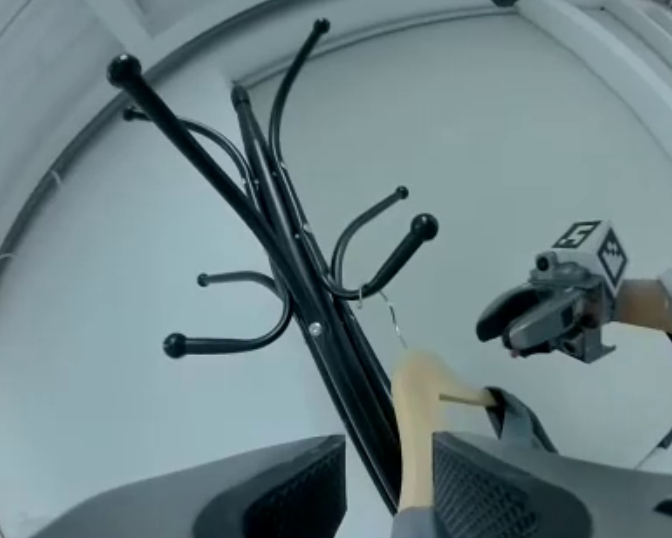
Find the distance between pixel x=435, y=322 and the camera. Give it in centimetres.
Somewhere near 63.0 cm.
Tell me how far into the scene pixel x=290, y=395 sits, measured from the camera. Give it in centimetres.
Approximately 58.2 cm.
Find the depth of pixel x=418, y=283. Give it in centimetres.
I'd estimate 66.8 cm.
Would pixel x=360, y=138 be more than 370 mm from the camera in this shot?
Yes.
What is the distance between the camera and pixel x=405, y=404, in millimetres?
136 mm.
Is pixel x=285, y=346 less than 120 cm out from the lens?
Yes.
